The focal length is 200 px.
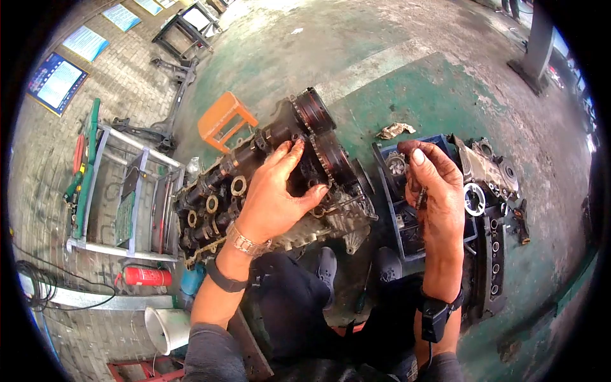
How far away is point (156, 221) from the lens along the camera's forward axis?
3.621 feet

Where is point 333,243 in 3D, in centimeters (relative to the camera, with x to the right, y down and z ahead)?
(11.0, 19.7, 78.0)

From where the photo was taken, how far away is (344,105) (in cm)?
94.8

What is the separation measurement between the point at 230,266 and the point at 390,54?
134.4 centimetres

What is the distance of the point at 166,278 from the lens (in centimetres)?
96.9

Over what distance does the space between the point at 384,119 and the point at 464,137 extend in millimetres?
405

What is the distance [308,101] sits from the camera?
283mm

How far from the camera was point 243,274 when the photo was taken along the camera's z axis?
253 mm

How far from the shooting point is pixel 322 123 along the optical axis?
0.283m

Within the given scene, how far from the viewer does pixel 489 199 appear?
1.758 feet

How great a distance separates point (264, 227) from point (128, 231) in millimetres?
996

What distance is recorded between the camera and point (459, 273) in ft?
0.580

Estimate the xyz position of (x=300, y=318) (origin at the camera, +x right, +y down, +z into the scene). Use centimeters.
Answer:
(-1.4, 32.4, 44.4)

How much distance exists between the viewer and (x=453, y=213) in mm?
156

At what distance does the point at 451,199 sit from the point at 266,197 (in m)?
0.204

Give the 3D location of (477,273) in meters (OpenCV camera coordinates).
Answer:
(0.659, 0.300, 0.487)
